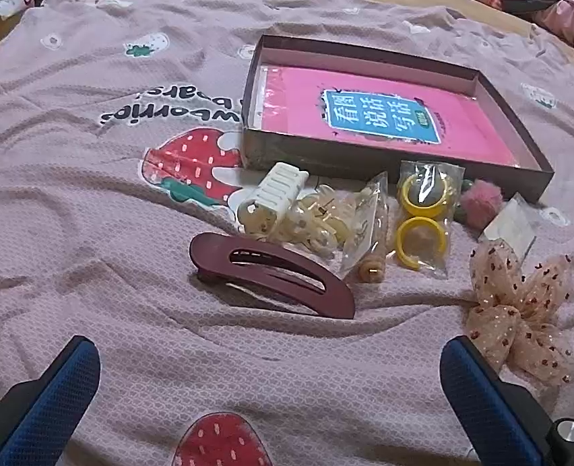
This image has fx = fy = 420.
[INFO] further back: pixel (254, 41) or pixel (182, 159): pixel (254, 41)
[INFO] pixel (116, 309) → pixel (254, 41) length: 428 mm
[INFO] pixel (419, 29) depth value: 669 mm
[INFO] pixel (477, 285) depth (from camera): 251 mm
